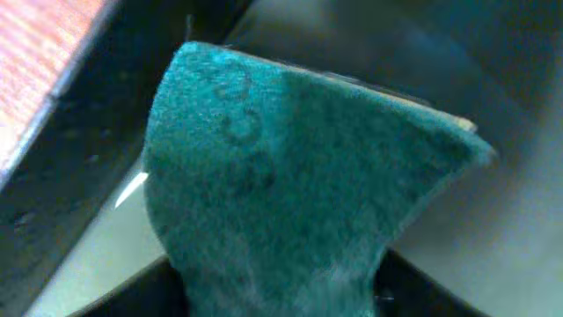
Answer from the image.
[INFO] measured depth of the spot at [140, 179]: 8.8 cm.
[INFO] the green sponge @ [290, 176] camera distance: 6.9 cm.
[INFO] the spot at [87, 297] range from camera: 10.0 cm.
[INFO] the spot at [297, 34] observed depth: 8.0 cm.
[INFO] the spot at [200, 151] / the green sponge @ [290, 176] distance: 2.3 cm.
